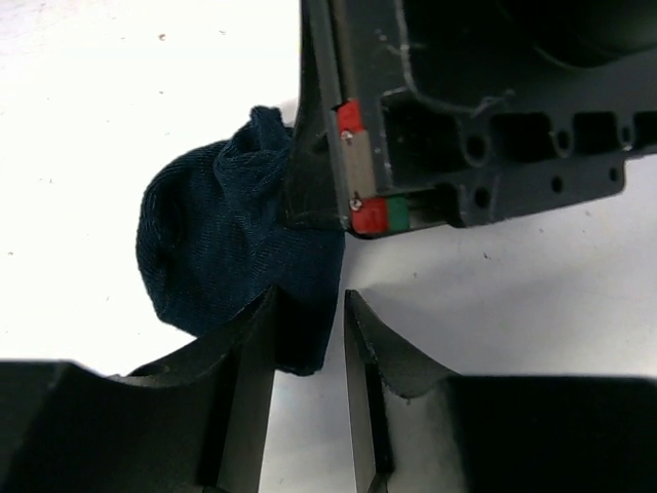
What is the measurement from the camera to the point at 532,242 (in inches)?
6.40

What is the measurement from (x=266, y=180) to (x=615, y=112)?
0.105m

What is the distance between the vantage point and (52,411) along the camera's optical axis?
0.032m

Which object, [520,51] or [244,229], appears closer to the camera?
[520,51]

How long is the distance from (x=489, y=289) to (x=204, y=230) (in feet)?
0.383

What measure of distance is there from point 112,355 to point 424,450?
0.549 ft

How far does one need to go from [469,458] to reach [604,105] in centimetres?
6.6

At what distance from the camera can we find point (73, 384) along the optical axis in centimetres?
3.4

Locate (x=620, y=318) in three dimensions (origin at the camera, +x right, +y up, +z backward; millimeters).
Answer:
(120, -28, -162)

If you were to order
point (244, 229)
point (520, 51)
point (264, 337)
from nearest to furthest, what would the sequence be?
point (520, 51)
point (264, 337)
point (244, 229)

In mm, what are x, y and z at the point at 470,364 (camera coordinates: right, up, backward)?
(59, -47, -164)

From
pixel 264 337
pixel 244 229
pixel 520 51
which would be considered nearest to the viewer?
pixel 520 51

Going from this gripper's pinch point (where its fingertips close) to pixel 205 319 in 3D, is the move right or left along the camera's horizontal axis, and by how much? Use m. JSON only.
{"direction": "left", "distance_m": 0.043}

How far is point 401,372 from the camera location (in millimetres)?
75

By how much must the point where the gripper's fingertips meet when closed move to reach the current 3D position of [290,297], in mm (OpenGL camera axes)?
(-8, -1, -4)

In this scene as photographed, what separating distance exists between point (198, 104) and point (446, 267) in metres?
0.122

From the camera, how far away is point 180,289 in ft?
0.519

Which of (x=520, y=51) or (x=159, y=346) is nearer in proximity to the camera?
(x=520, y=51)

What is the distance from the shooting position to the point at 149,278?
0.506 feet

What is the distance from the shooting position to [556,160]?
6.9 cm

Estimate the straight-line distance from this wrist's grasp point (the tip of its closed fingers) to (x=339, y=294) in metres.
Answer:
0.019

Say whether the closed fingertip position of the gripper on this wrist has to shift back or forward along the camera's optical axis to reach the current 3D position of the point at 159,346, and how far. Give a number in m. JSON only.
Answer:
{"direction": "forward", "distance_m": 0.019}

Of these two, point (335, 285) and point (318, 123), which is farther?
point (335, 285)

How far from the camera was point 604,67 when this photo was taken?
0.218 feet

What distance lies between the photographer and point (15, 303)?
0.169 metres

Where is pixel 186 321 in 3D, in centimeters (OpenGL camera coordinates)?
(-5.6, -2.9, -15.9)

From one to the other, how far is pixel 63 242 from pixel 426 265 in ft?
0.501
